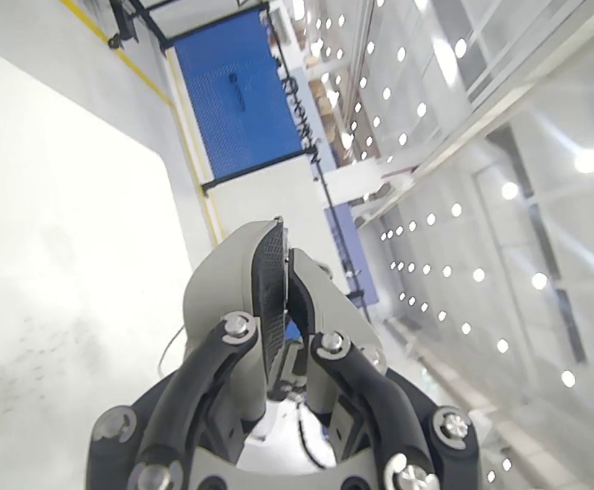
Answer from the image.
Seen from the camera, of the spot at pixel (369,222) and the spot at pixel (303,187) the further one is the spot at pixel (369,222).
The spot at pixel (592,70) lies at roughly 6.74 m from the camera.
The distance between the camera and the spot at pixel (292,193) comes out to 3.35 m.
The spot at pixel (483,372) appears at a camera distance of 9.18 m.
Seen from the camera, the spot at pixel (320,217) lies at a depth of 3.36 m.
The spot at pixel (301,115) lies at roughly 3.24 m from the camera.
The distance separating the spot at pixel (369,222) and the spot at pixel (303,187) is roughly 7.50 m.
